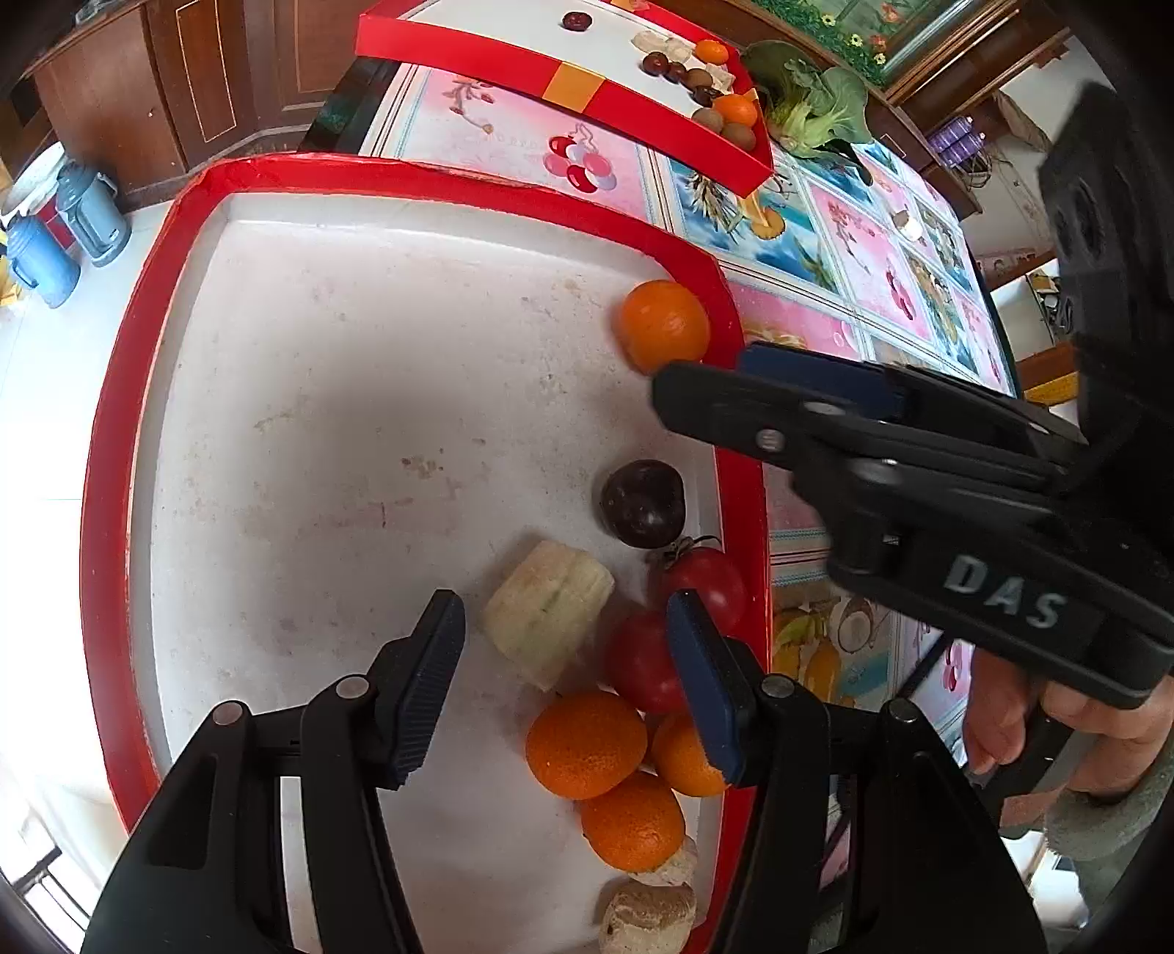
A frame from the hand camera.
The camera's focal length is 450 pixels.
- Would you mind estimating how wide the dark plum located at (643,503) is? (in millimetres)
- 28 mm.
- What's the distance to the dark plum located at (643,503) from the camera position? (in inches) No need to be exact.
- 5 in.
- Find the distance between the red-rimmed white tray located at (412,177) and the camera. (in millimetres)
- 118 mm.
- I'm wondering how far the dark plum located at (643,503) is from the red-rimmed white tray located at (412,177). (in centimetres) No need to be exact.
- 13 cm.
